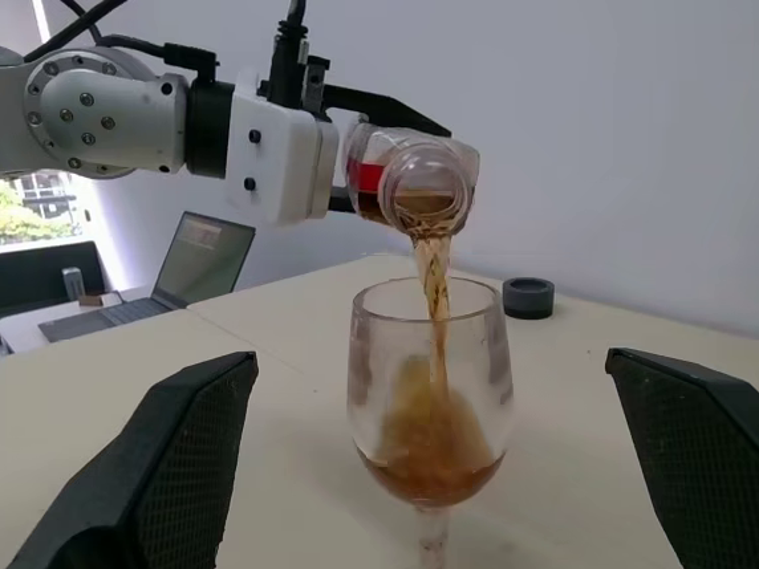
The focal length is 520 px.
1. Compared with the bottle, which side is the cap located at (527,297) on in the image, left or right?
right
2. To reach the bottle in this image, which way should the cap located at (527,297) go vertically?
up
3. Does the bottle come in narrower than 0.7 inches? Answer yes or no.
no
